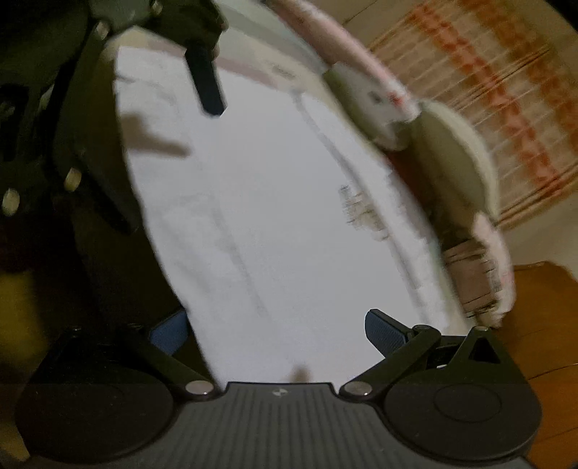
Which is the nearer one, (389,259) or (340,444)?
(340,444)

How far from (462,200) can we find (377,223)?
22.34 inches

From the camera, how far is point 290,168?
28.0 cm

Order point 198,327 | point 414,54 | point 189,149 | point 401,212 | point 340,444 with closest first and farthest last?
point 340,444
point 198,327
point 189,149
point 401,212
point 414,54

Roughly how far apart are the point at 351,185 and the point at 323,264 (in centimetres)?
19.9

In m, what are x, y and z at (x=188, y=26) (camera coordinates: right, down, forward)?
(-0.052, -0.127, 0.108)

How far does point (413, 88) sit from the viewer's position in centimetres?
199.6

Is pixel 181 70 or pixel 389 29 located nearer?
pixel 181 70

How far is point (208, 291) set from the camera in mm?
154

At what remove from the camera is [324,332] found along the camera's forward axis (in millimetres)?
201

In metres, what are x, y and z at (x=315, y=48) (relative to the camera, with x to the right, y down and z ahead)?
(0.157, -0.874, 0.940)

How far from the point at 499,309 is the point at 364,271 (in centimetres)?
82.6

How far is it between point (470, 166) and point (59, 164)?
0.83 meters

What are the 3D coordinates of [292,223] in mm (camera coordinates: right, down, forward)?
(11, -21, 236)

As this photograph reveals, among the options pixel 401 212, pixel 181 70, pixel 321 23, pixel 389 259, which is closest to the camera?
pixel 181 70

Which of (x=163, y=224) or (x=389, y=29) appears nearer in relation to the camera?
(x=163, y=224)

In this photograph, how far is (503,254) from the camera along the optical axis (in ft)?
2.47

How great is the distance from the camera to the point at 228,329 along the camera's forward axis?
0.494 ft

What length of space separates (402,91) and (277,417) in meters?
1.07

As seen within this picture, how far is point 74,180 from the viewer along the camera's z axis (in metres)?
0.07

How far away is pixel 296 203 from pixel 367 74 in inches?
35.12

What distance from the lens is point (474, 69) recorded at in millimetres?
1571

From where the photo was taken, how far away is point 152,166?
0.546ft
